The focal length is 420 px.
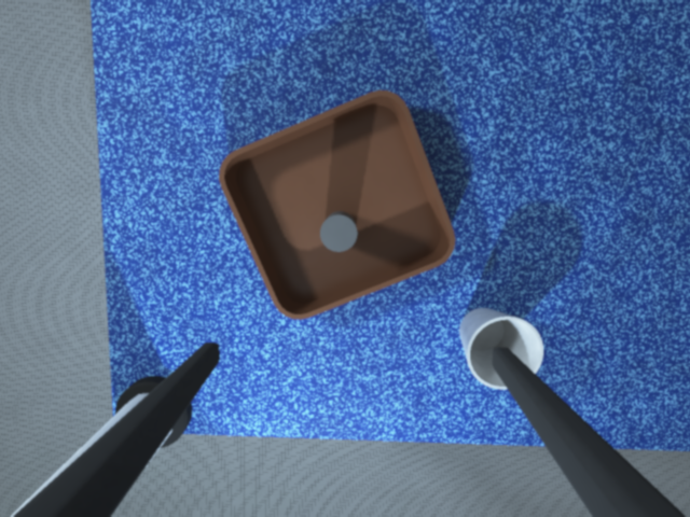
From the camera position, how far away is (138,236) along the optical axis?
50.4cm

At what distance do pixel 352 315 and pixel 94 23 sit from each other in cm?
44.1

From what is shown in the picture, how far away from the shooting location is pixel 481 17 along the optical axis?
1.519 ft

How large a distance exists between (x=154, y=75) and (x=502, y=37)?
39.4 centimetres

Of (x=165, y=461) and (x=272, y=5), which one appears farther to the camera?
(x=165, y=461)

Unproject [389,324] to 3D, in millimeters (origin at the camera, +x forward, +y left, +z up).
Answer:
(519, -56, -82)

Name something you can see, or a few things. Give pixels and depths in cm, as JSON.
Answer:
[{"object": "cup", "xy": [496, 337], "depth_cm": 51.7}, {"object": "bin", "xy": [326, 178], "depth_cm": 48.9}, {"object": "cylinder", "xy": [339, 232], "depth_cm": 41.5}]

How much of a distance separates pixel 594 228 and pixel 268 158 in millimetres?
395

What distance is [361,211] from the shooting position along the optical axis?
19.47 inches

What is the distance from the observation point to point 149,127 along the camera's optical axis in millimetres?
484

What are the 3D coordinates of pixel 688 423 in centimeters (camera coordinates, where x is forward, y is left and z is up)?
(53.7, -44.4, -21.4)

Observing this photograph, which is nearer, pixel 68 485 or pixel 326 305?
pixel 68 485

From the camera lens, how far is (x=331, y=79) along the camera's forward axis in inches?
18.68

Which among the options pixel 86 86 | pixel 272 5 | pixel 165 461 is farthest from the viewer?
pixel 165 461

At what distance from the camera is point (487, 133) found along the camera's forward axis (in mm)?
482

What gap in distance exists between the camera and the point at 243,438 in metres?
1.397

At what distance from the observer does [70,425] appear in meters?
1.394

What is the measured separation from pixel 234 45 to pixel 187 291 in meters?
0.291
